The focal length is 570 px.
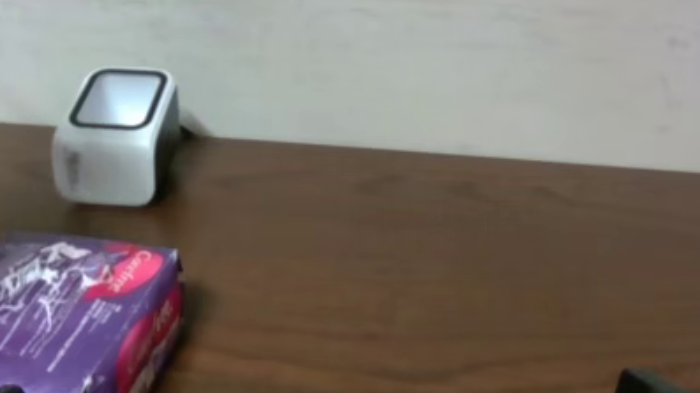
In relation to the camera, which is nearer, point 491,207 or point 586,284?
point 586,284

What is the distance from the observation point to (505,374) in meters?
0.333

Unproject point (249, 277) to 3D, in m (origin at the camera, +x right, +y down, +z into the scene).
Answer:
(-0.072, 0.057, 0.399)

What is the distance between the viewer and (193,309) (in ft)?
1.194

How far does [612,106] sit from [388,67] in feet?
0.729

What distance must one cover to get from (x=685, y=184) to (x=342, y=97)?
34.8 centimetres

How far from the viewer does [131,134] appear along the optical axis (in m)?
0.454

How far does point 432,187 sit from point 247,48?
230mm

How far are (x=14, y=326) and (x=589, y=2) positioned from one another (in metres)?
0.524

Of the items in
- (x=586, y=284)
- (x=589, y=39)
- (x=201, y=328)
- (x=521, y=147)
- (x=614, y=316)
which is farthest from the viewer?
(x=521, y=147)

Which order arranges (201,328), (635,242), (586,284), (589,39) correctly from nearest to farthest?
1. (201,328)
2. (586,284)
3. (635,242)
4. (589,39)

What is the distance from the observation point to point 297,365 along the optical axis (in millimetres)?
328

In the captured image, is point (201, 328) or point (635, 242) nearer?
point (201, 328)

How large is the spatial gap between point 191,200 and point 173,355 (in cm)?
19.2

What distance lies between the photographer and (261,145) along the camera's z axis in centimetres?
60.3

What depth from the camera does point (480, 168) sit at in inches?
22.99

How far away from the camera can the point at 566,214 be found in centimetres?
51.2

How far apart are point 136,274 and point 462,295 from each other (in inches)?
8.54

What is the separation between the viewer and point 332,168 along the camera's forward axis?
564 mm

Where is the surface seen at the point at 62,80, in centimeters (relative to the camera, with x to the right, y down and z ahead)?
(-30.9, -12.5, 59.8)

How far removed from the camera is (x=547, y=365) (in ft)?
1.126

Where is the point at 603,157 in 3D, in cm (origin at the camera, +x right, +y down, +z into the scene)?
(25.9, -3.9, 60.6)

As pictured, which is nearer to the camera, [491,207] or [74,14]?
[491,207]
